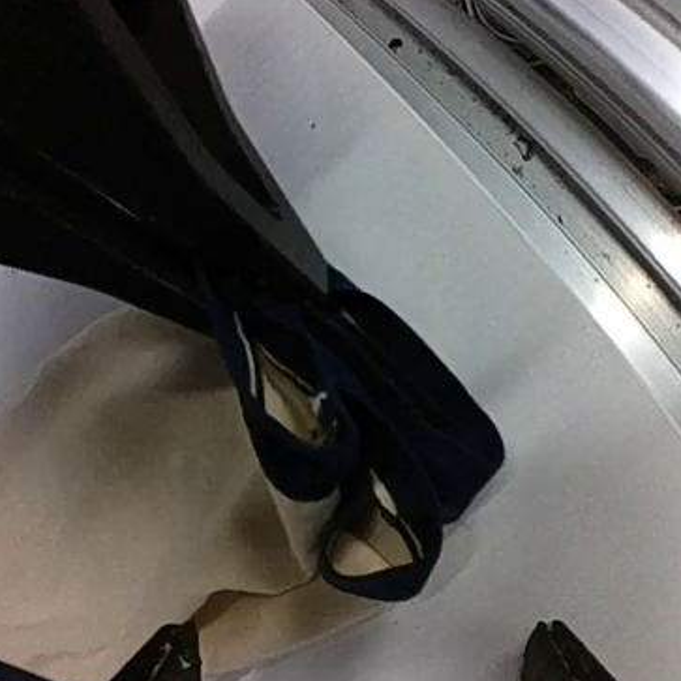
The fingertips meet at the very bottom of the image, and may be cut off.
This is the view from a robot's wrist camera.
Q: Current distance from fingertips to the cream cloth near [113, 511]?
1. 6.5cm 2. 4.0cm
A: 1
